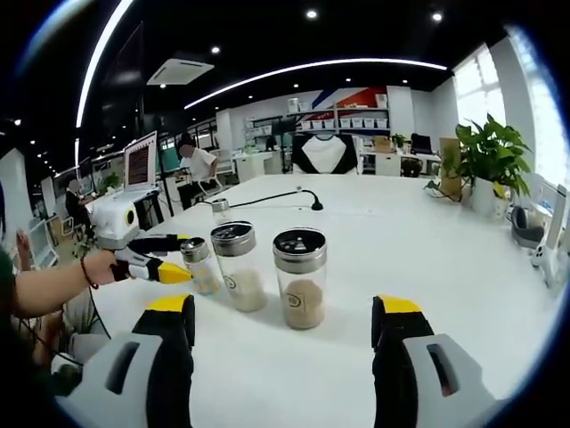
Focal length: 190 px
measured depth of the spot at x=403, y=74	9.7 feet
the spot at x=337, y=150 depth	4.1 feet
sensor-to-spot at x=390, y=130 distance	12.5 feet
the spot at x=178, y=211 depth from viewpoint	6.9 feet
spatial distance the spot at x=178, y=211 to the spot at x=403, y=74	18.3 feet
